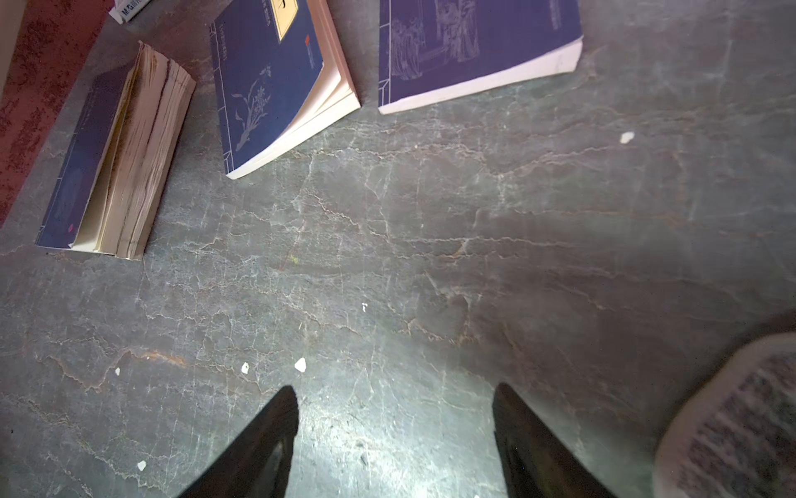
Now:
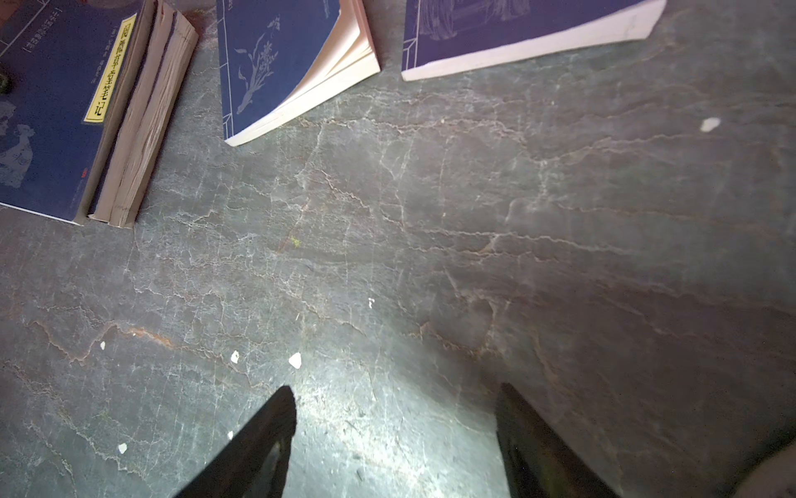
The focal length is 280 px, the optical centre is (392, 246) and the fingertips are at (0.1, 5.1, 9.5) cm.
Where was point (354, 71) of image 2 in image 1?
[338, 108]
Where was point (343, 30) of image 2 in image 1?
[327, 75]
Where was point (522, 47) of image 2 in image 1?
[477, 83]
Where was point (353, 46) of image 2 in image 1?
[337, 88]
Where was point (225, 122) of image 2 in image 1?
[226, 158]
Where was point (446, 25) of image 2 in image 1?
[413, 67]
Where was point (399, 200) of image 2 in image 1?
[383, 216]
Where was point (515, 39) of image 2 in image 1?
[470, 76]
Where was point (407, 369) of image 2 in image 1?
[399, 361]
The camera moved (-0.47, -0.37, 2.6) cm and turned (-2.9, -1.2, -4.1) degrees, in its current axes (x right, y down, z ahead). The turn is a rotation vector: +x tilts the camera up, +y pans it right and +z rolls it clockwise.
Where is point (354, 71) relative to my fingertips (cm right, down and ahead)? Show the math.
In image 1: (338, 108)
Lens distortion: small
With the camera's turn undone = (338, 108) rotated by (2.9, 1.2, 4.1) degrees = (353, 87)
Shift in y = 87 - 71 = 16 px
Pixels from centre = 87 - 246 = -159 px
Depth = (focal length * move down - pixels from centre * move ahead) / shift = (280 * (-0.37) - (-159) * 2.6) / 16 = (-103.6 - (-413.4)) / 16 = 309.8 / 16 = 19.4 cm
Right of the camera ≈ -2.6 cm
Down from the camera ≈ -11.4 cm
Offset = (right, down, depth) - fingertips = (-2.6, -11.4, 19.4) - (0.1, 5.1, 9.5) = (-2.7, -16.5, 9.9) cm
Between the fingers? no
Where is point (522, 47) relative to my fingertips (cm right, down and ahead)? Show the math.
In image 1: (477, 83)
Lens distortion: small, but non-square pixels can throw off triangulation
Depth ≈ 15.7 cm
Right of the camera ≈ 7.3 cm
Down from the camera ≈ -10.4 cm
Offset = (right, down, depth) - fingertips = (7.3, -10.4, 15.7) - (0.1, 5.1, 9.5) = (7.2, -15.5, 6.2) cm
Between the fingers? no
